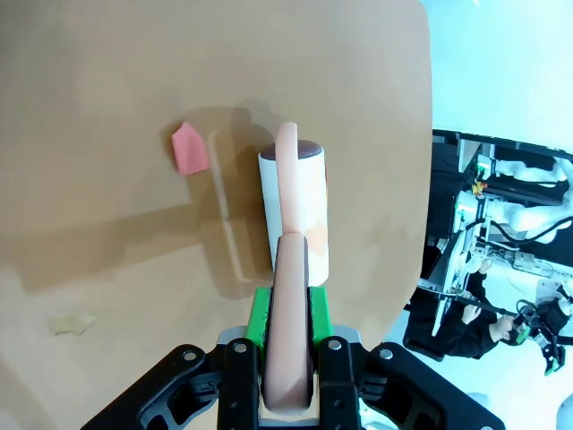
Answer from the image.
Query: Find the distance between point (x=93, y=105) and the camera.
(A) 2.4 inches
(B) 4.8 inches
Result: B
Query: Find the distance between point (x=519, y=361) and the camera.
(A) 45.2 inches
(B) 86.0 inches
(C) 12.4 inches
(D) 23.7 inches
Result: B
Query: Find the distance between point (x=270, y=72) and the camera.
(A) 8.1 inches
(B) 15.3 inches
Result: A
